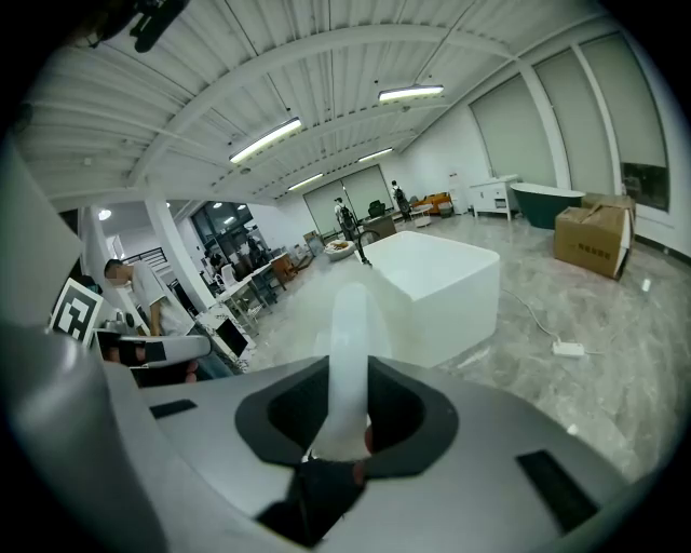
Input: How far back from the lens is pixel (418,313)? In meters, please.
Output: roughly 0.78 metres
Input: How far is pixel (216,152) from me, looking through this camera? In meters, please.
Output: roughly 1.88 metres
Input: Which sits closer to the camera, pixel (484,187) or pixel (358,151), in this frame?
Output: pixel (484,187)
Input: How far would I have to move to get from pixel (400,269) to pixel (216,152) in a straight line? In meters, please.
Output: roughly 3.54 metres
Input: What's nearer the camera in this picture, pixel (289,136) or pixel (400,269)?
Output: pixel (400,269)
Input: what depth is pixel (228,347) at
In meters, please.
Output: roughly 1.57 metres
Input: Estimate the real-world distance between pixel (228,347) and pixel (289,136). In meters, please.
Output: roughly 3.67 metres
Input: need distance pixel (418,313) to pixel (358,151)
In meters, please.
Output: roughly 5.96 metres
